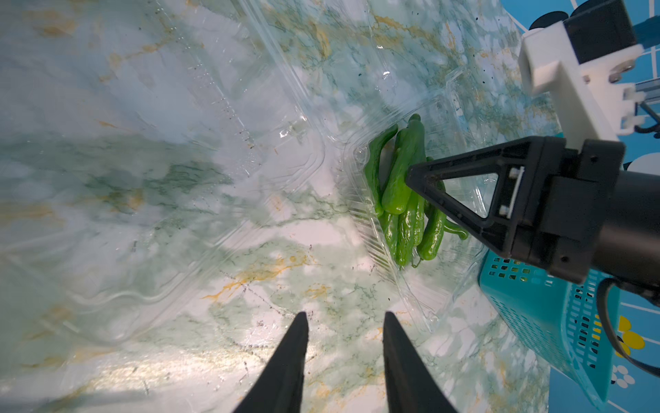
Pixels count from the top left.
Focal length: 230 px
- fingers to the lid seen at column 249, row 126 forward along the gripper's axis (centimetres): 11.4
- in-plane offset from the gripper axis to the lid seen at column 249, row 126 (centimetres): 6.8 to the left and 5.3 up
